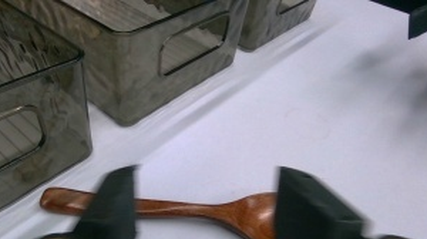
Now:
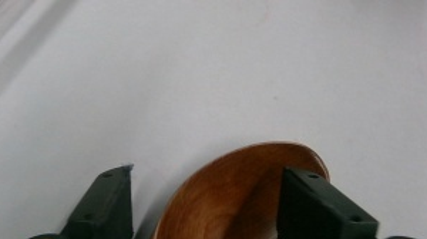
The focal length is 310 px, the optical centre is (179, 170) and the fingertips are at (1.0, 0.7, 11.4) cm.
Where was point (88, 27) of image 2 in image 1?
[225, 118]
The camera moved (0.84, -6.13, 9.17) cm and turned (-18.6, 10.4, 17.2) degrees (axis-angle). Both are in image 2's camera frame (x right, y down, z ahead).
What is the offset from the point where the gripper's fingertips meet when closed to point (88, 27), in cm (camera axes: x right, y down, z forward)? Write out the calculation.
Same point in image 1: (225, 118)
Lens distortion: small
With the camera's turn undone = (225, 118) rotated by (18.6, -10.4, -17.2) degrees = (135, 2)
Disparity in x = 135 − 88 = 47 px
Pixels from centre = 135 − 179 = -44 px
Depth = (focal length × move right − pixels from centre × move ahead) / disparity = (310 × 0.84 − (-44) × 9.17) / 47 = (260.4 − (-403.48)) / 47 = 663.88 / 47 = 14.1 cm
Right of the camera = (x − centre x) × depth / focal length = (88 − 179) × 14.1 / 310 = -4.1 cm
Down from the camera = (y − centre y) × depth / focal length = (27 − 170) × 14.1 / 310 = -6.5 cm
Offset = (right, down, depth) − fingertips = (-4.1, -6.5, 14.1) − (1.0, 0.7, 11.4) = (-5.1, -7.2, 2.7) cm
Between the fingers? no
